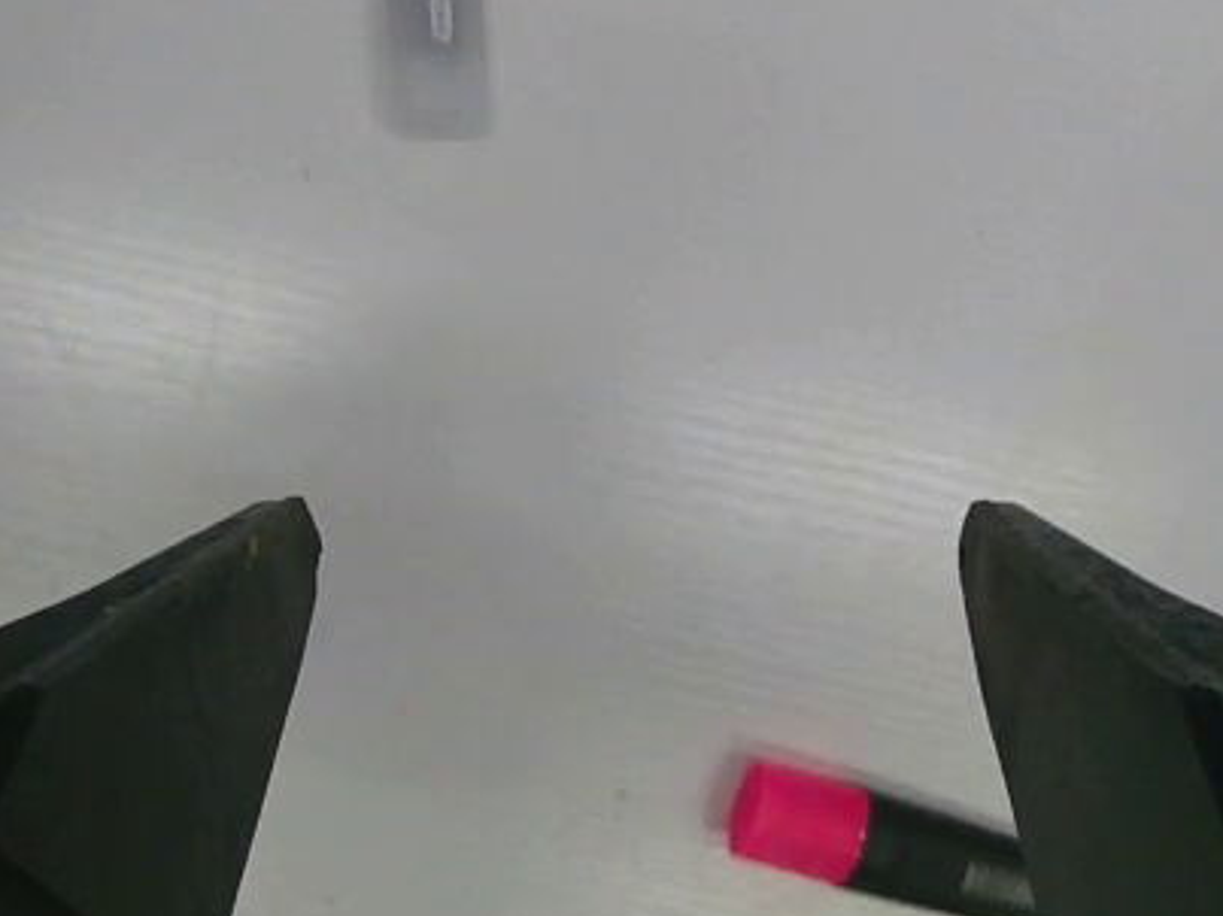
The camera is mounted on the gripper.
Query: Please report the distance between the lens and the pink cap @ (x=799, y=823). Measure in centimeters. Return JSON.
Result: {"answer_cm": 31.0}
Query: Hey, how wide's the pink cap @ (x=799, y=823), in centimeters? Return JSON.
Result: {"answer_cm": 3.5}
